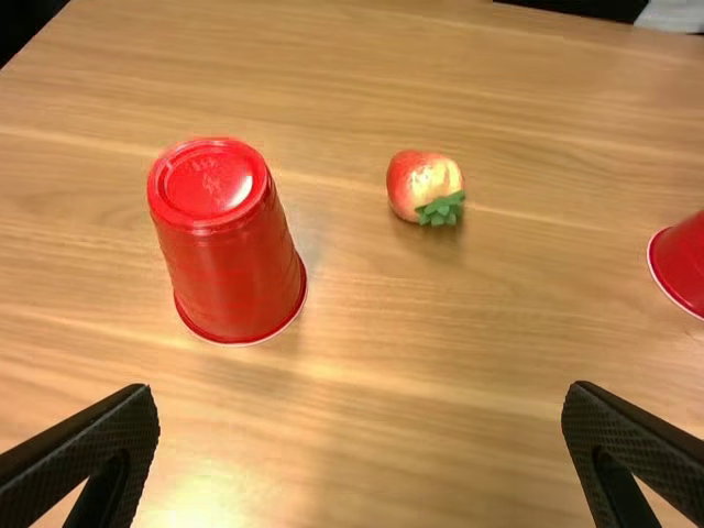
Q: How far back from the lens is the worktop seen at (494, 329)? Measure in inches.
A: Roughly 12.2 in from the viewpoint.
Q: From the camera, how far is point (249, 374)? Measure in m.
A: Close to 0.281 m.
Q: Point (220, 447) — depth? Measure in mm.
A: Its depth is about 256 mm.
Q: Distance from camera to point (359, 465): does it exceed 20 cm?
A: yep
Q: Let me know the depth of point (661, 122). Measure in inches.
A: 17.8 in or so.
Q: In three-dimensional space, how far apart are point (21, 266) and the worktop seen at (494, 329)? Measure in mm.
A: Looks like 346 mm.
